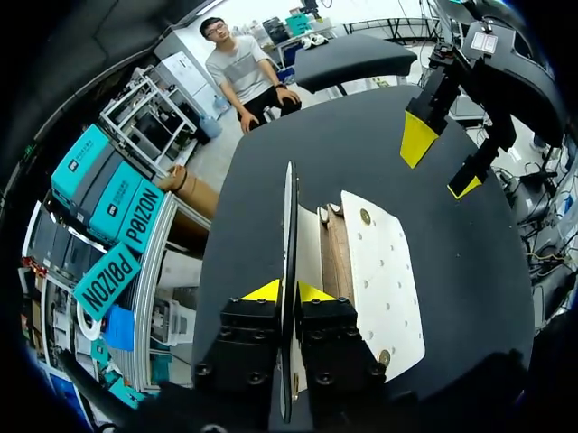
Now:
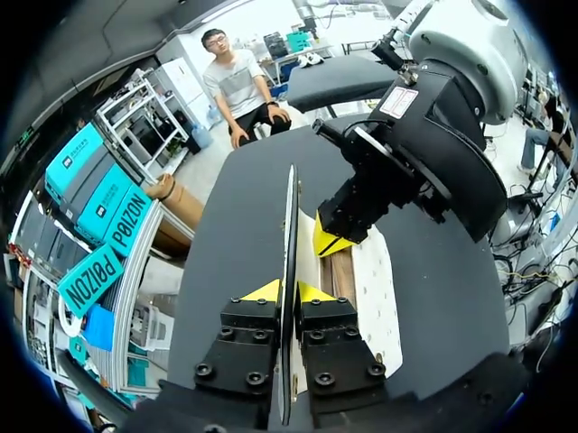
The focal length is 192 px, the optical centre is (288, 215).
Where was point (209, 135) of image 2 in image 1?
[217, 125]
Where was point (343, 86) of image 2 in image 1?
[352, 63]
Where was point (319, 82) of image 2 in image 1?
[325, 62]
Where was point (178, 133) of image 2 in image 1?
[185, 125]
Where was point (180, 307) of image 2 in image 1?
[200, 299]
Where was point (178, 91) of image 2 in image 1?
[181, 84]
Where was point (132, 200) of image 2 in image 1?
[144, 195]
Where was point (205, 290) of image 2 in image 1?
[227, 280]
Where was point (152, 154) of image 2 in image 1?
[161, 149]
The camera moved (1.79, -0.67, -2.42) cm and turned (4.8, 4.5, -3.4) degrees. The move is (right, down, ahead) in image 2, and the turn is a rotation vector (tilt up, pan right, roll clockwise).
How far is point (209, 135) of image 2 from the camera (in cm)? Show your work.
Match in image 1: (217, 125)
Lens distortion: too large to triangulate
Estimated depth ≈ 317.7 cm
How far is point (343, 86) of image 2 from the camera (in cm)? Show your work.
Match in image 1: (352, 63)
Lens distortion: too large to triangulate
Estimated depth ≈ 82.4 cm
